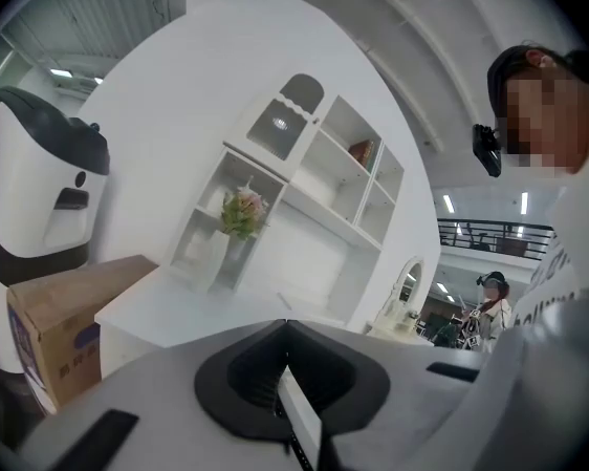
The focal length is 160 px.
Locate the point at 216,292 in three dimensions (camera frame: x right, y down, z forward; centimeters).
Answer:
(-28.1, 20.4, 51.3)

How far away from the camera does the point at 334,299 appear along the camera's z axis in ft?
3.401

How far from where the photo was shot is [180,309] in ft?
1.027

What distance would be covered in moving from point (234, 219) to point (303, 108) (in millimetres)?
628

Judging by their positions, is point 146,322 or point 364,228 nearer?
point 146,322

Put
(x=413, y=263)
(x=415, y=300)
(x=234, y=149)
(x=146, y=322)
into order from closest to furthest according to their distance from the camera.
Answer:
(x=146, y=322) → (x=234, y=149) → (x=413, y=263) → (x=415, y=300)

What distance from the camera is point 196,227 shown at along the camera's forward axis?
2.298 feet

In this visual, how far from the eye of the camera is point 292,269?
93.8cm

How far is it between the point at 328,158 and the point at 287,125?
1.088 ft

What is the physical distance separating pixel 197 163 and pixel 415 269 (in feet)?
7.589

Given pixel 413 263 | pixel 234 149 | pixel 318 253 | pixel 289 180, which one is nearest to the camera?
pixel 234 149

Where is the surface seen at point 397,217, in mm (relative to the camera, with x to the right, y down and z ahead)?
(978, -176, 1365)

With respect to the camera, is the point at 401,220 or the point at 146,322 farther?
the point at 401,220

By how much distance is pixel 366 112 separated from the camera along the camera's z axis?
1.121 metres

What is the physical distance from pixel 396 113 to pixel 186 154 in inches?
80.13

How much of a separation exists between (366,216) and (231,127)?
1.043 metres

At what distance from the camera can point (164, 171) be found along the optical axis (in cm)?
60.2

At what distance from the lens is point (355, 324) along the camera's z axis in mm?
1250

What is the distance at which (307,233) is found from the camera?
3.147ft

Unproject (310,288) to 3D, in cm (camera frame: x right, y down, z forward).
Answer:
(10.9, 35.3, 101.0)

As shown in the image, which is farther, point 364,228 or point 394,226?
point 394,226

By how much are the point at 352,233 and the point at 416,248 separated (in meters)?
1.340

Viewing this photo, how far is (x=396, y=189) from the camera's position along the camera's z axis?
98.5cm
